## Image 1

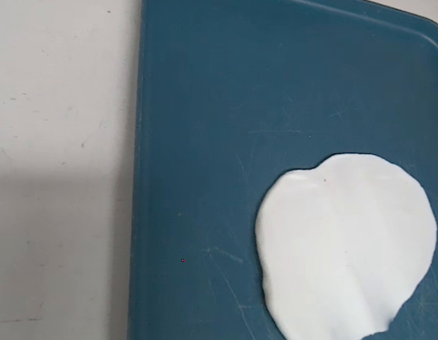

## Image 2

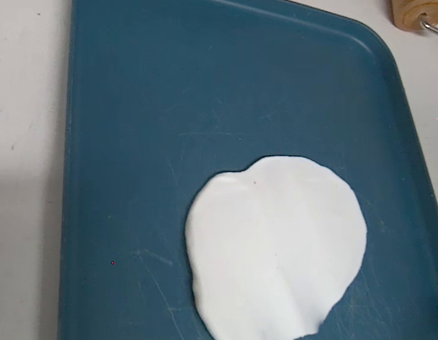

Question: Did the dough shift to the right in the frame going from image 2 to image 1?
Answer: yes

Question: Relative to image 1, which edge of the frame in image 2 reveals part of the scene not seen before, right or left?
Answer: right

